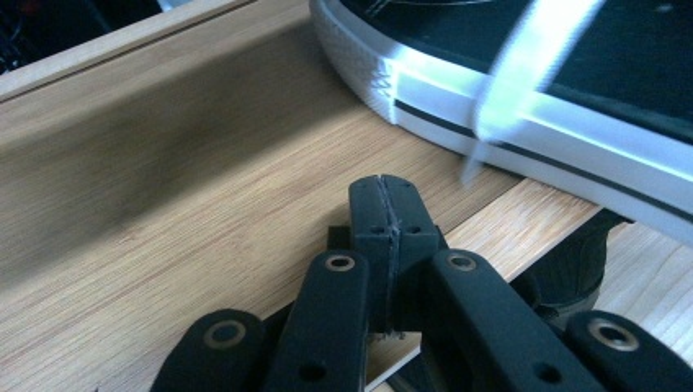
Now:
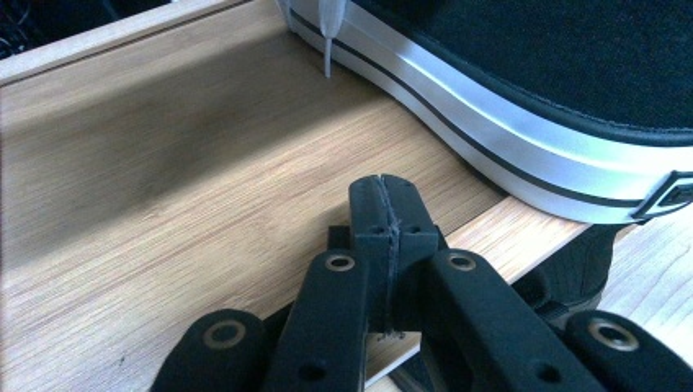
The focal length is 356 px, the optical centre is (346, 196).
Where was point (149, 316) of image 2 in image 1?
[124, 343]
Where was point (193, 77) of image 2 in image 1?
[171, 93]
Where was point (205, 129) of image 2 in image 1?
[182, 147]
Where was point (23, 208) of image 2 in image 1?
out of view
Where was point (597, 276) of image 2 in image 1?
[592, 275]
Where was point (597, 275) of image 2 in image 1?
[592, 273]
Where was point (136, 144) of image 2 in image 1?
[113, 165]
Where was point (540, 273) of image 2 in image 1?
[529, 276]
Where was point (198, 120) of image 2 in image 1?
[175, 137]
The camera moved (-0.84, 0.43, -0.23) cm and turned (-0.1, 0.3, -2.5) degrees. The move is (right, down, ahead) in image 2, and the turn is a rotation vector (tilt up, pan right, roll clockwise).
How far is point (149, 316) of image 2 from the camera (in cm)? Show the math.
In image 1: (124, 343)
Lens distortion: small
With the camera's turn undone = (124, 343) rotated by (0.1, -0.3, 2.5) degrees = (115, 333)
Shift in x = 115 - 149 = -34 px
Pixels from centre = 115 - 346 = -231 px
Depth = (focal length × move right - pixels from centre × move ahead) / shift = (356 × (-0.84) - (-231) × (-0.23)) / (-34) = (-299.04 - 53.13) / (-34) = -352.17 / (-34) = 10.4 cm
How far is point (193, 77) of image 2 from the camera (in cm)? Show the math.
In image 1: (171, 93)
Lens distortion: small
With the camera's turn undone = (171, 93) rotated by (0.1, -0.3, 2.5) degrees = (173, 84)
Shift in x = 173 - 193 = -20 px
Pixels from centre = 173 - 346 = -173 px
Depth = (focal length × move right - pixels from centre × move ahead) / shift = (356 × (-0.84) - (-173) × (-0.23)) / (-20) = (-299.04 - 39.79) / (-20) = -338.83 / (-20) = 16.9 cm
